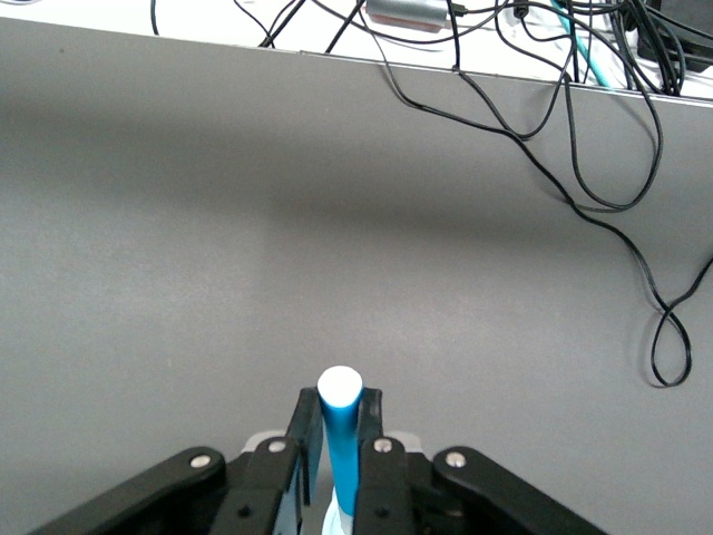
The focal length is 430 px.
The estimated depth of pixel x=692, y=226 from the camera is 17.6 in.
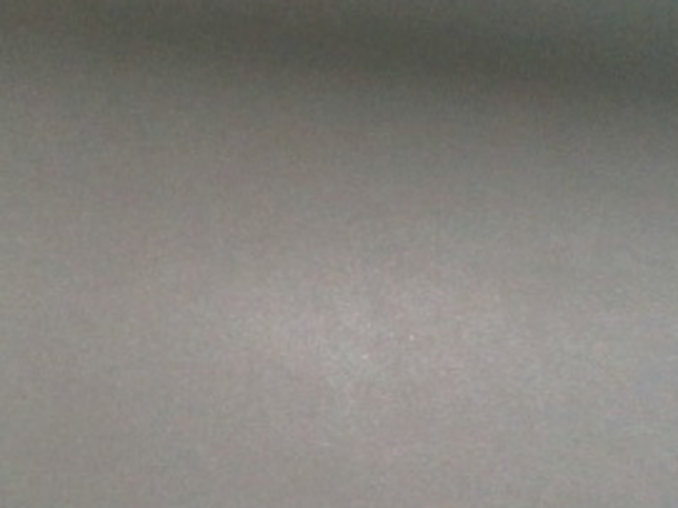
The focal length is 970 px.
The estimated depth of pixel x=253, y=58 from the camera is 15.0 in.
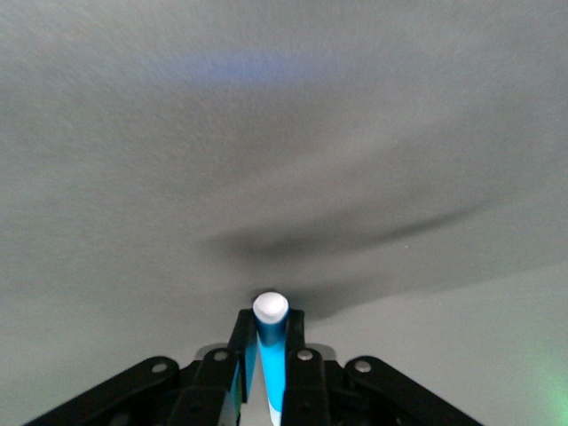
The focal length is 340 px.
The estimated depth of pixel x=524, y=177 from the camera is 4.7 in.
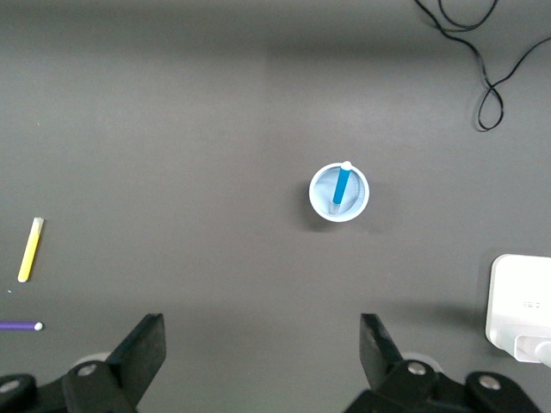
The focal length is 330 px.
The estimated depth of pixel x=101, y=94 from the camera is 24.9 in.
